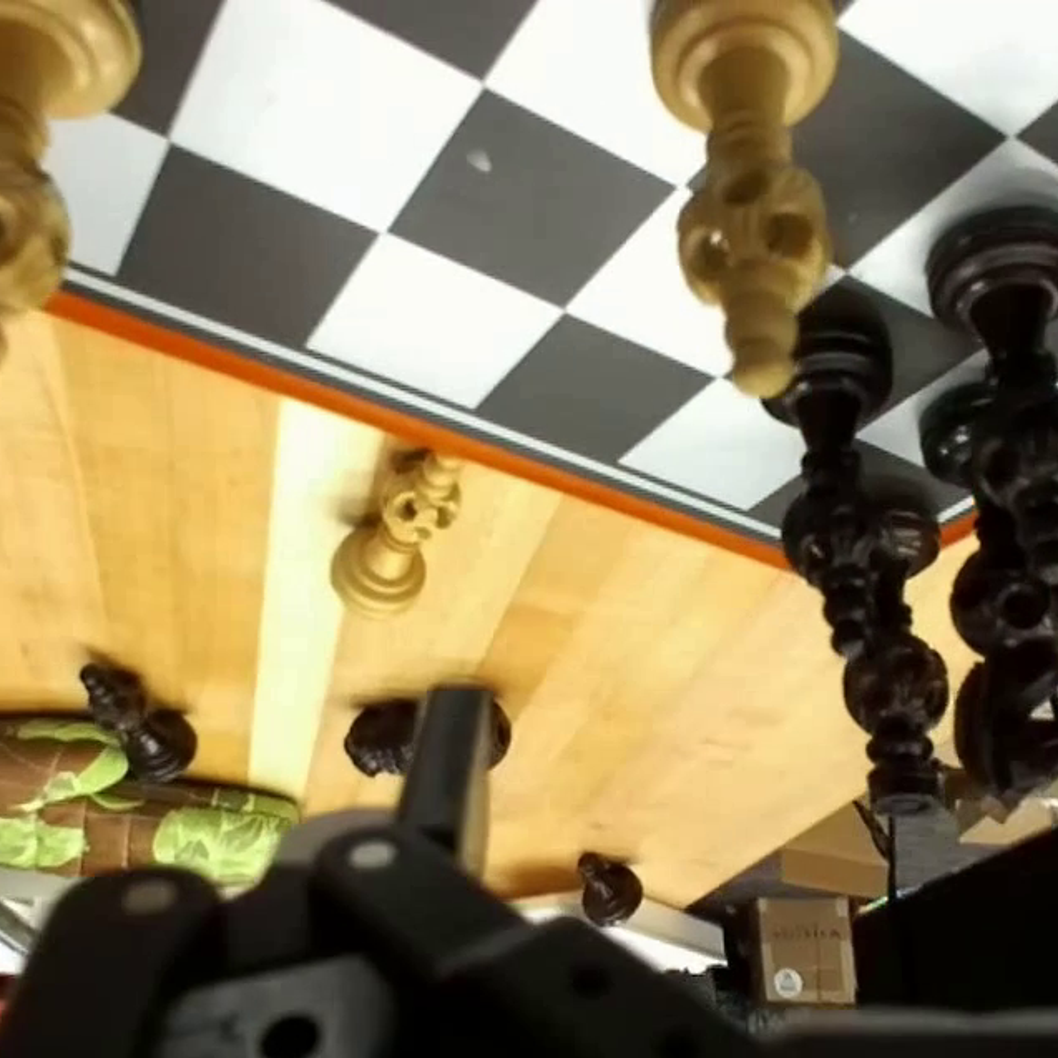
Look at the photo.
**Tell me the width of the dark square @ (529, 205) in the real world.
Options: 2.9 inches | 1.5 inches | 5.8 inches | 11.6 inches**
1.5 inches

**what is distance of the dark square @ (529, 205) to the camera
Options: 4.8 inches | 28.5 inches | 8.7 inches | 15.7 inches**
8.7 inches

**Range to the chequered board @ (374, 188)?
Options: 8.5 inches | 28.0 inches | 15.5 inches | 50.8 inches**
8.5 inches

